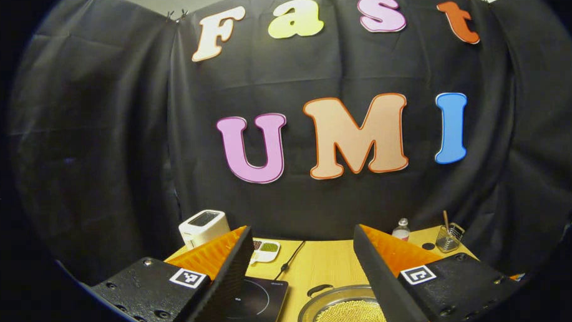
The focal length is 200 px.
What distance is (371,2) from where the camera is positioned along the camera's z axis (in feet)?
1.53

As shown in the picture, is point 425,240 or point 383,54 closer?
point 383,54

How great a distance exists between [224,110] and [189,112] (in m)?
0.19

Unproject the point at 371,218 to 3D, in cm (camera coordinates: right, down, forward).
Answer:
(31.8, 25.6, 68.4)

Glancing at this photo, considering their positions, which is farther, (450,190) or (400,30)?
(450,190)

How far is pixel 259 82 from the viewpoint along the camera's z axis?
0.66 meters

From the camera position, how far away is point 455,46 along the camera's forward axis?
1.357 ft

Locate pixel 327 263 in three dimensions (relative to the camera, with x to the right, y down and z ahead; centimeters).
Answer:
(13.6, 41.3, 60.8)

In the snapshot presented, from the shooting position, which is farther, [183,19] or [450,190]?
[183,19]

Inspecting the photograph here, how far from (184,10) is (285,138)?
1.10m

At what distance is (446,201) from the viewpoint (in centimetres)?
59.5

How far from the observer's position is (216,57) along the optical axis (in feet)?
2.26

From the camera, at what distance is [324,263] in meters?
0.61

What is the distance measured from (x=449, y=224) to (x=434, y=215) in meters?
0.10

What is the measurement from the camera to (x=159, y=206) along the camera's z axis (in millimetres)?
813

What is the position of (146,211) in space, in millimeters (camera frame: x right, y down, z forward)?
(-655, 289, 747)

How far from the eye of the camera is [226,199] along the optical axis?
2.683ft

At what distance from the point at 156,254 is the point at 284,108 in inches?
39.78

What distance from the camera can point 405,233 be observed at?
49.8 centimetres

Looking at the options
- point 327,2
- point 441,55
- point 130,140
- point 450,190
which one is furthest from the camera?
point 130,140

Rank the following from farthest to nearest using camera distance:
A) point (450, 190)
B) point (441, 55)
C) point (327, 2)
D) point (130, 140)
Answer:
1. point (130, 140)
2. point (450, 190)
3. point (327, 2)
4. point (441, 55)

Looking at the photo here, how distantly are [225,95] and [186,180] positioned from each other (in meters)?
0.48

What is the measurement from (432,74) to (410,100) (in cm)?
15.0
